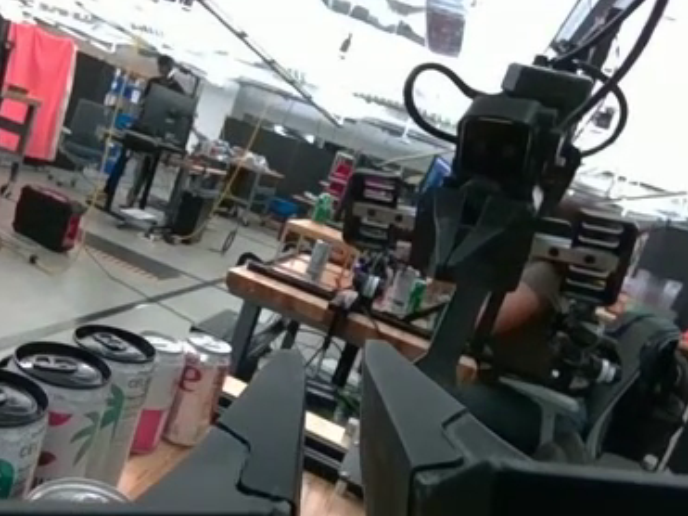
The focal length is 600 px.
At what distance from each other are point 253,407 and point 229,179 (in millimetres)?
5683

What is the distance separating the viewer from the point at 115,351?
0.37m

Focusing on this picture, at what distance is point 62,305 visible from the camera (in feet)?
11.11

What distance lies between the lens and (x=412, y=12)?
516.5 cm

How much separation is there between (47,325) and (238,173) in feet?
9.56

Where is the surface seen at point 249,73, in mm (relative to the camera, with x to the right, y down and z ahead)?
(-869, -1669, 5406)

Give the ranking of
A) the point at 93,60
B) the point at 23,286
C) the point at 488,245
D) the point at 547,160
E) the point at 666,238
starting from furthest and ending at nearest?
the point at 93,60 → the point at 666,238 → the point at 23,286 → the point at 547,160 → the point at 488,245

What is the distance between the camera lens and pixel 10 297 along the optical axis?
318.5 centimetres

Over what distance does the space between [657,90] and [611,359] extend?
13.329ft

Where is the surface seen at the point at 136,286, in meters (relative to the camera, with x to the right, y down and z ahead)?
(-1.548, 0.212, 4.294)

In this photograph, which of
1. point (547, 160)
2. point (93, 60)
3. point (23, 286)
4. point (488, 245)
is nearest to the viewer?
point (488, 245)

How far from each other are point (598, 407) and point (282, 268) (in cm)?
104.7

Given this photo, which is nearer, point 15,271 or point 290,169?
point 15,271

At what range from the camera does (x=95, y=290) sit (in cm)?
387.0

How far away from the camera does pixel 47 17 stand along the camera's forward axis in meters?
5.11

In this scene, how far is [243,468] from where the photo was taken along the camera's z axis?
6.1cm

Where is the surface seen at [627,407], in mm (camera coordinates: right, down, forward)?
(695, 373, 1599)

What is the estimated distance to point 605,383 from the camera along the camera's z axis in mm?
1658

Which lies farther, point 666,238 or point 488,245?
point 666,238

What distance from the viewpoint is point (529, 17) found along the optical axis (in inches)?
184.49

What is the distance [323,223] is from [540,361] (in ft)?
3.21

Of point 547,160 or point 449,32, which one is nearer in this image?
point 547,160

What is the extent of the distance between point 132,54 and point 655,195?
470.9cm
